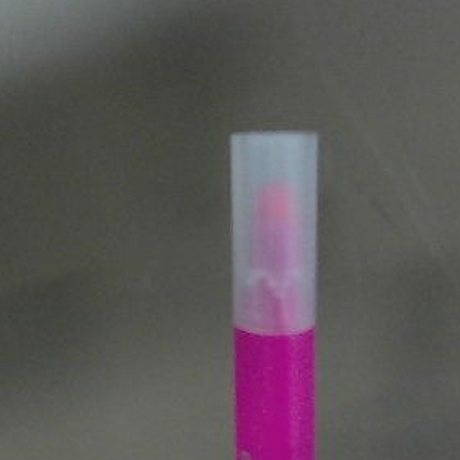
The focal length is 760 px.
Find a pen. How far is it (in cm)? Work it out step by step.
Pixel: (273, 163)
Opposite edges: (235, 393), (314, 393)
Span in the image = 314 − 235 = 79 px
Real span ≈ 1.5 cm
Depth = focal length × real span / span in the image = 760 × 1.5 / 79 = 14.4 cm
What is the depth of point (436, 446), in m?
0.24
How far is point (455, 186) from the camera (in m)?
0.22
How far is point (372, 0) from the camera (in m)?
0.21
